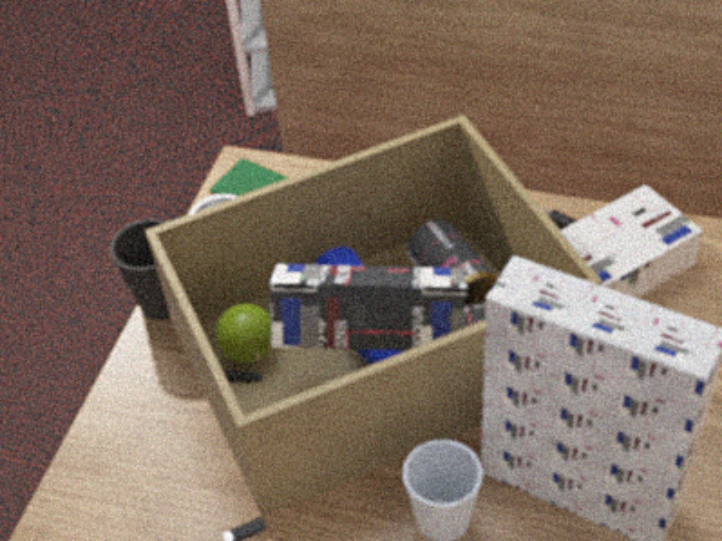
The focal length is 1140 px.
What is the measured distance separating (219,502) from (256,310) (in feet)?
0.753

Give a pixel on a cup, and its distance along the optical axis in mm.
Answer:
(442, 482), 1193 mm

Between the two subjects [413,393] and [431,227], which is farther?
[431,227]

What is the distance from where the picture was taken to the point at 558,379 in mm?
1048

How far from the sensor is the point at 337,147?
1.865m

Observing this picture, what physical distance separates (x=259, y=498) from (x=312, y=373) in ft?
0.647

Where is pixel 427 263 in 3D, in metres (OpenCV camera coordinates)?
(0.079, -0.008, 1.365)

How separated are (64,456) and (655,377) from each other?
2.203ft

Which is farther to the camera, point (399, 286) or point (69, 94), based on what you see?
point (69, 94)

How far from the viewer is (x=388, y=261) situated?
1.447 meters

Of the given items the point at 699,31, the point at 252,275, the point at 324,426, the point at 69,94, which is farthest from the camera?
the point at 69,94

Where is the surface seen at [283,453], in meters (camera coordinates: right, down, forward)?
(-0.079, 0.185, 1.146)

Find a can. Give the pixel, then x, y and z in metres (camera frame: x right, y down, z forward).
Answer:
[451, 252], at (0.106, -0.021, 1.350)

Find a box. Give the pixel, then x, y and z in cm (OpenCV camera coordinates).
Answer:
(594, 398), at (21.1, 11.6, 104.1)

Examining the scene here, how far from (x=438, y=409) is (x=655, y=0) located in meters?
0.648

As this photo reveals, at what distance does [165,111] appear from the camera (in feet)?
9.026

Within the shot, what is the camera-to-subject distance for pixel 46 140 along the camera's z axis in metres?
2.710

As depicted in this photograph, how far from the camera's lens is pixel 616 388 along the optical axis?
39.94 inches

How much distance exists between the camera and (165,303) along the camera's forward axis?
54.49 inches

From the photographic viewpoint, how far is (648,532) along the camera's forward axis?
1144mm
